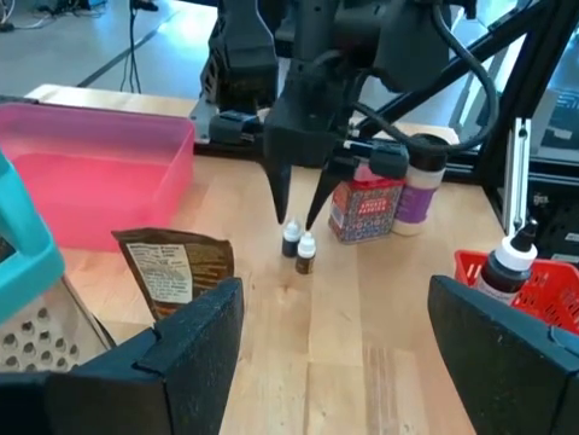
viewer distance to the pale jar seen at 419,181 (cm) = 41
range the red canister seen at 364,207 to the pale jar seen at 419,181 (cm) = 6
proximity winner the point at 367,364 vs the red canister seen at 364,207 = point at 367,364
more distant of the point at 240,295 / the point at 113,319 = point at 113,319
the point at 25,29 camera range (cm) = 351
